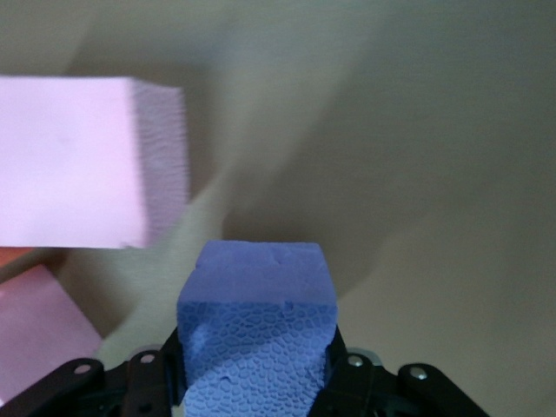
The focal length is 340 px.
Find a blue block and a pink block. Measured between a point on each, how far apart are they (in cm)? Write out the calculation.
Blue block: pixel (257, 310), depth ≈ 11.9 cm
Pink block: pixel (93, 173), depth ≈ 11.8 cm
Offset across the image ≈ 7.6 cm
Depth offset = 11.9 - 11.8 = 0.1 cm
Total distance = sqrt(offset across the image^2 + depth offset^2) = sqrt(7.6^2 + 0.1^2) = 7.6 cm
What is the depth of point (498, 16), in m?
0.160
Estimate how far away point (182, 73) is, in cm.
16.5
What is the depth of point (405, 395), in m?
0.103
